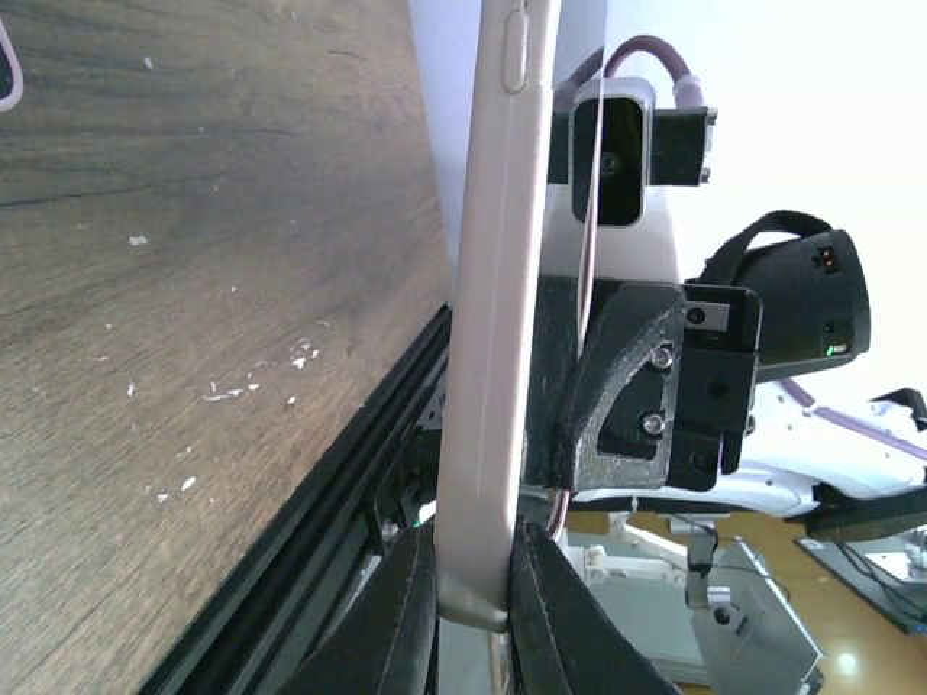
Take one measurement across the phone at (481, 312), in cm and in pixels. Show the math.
True span ≈ 1.2 cm
Edge pixels: (454, 310), (533, 316)
Apparent span = √((533 − 454)² + (316 − 310)²) = 79 px
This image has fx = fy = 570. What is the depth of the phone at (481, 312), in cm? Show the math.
Depth = focal length × true span ÷ apparent span = 570 × 1.2 ÷ 79 = 8.7 cm
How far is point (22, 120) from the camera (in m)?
0.184
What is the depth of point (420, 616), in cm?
6.7
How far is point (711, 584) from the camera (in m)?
0.928
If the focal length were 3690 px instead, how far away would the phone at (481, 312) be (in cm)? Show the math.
Depth = focal length × true span ÷ apparent span = 3690 × 1.2 ÷ 79 = 56.1 cm
